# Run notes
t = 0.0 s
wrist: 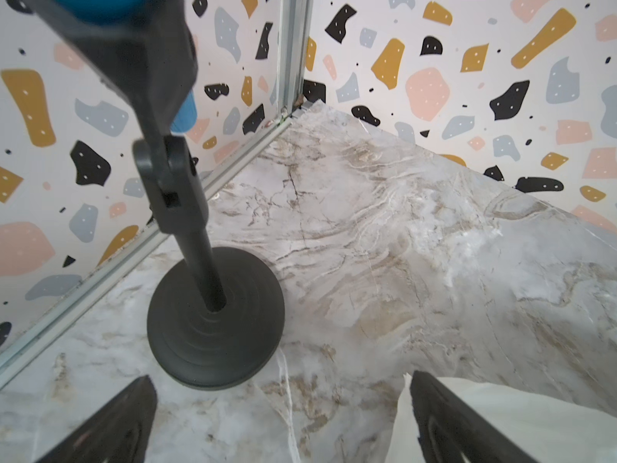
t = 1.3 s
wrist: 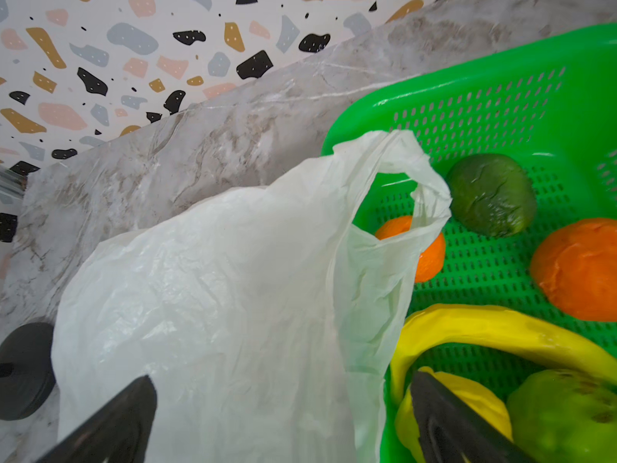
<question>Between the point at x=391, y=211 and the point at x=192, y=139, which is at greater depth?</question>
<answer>the point at x=192, y=139</answer>
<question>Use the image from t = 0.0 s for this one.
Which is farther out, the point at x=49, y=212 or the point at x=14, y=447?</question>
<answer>the point at x=49, y=212</answer>
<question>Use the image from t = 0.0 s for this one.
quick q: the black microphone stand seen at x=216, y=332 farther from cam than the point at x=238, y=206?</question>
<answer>no</answer>
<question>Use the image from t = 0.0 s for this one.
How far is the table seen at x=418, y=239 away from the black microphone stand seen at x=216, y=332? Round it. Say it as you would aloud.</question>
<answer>nine inches</answer>
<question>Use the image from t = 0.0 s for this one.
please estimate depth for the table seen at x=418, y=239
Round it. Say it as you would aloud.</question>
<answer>twelve inches</answer>
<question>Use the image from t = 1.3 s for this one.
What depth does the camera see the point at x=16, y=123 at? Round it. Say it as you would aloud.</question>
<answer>sixteen inches</answer>
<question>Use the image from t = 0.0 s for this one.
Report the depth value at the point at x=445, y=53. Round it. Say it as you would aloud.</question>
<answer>fourteen inches</answer>
